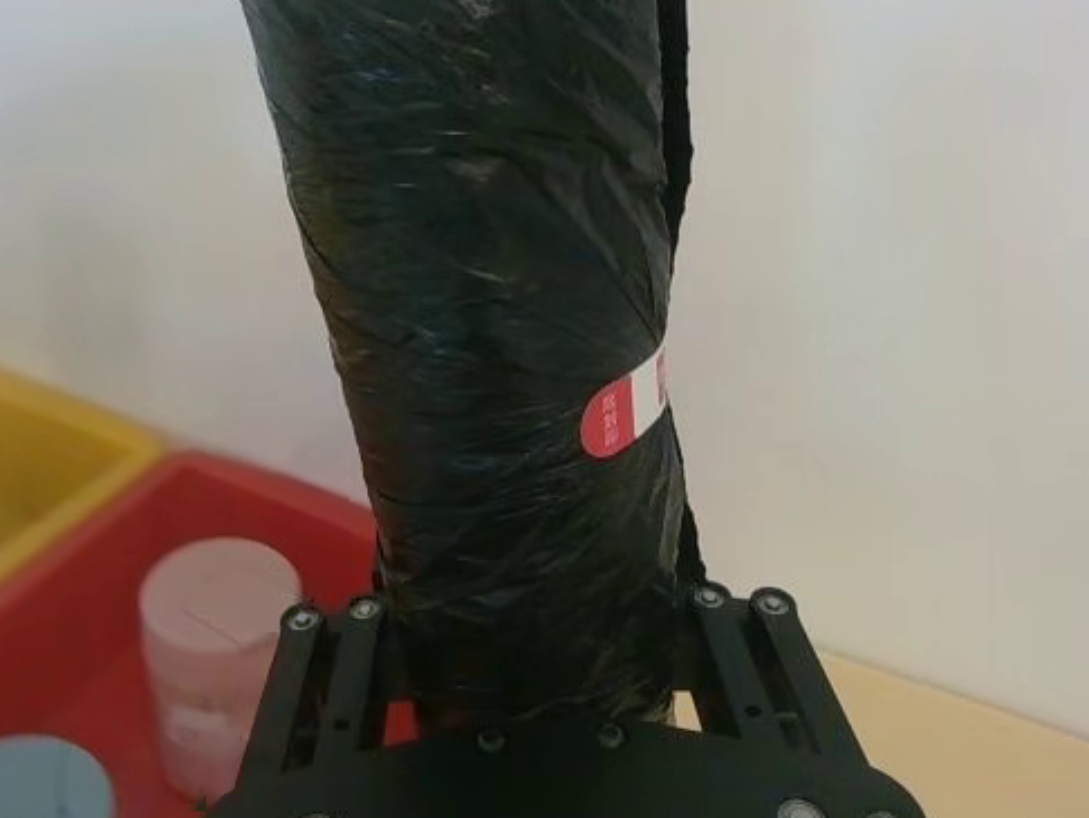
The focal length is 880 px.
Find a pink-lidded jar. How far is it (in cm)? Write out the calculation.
Position in the image: (216, 597)
Edges: (162, 757), (242, 538)
Apparent span = √((242 − 162)² + (757 − 538)²) = 233 px
True span ≈ 7.6 cm
Depth = focal length × true span ÷ apparent span = 880 × 7.6 ÷ 233 = 28.7 cm
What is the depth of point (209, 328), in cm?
34.7
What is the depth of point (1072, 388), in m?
0.246
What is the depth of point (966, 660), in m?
0.292
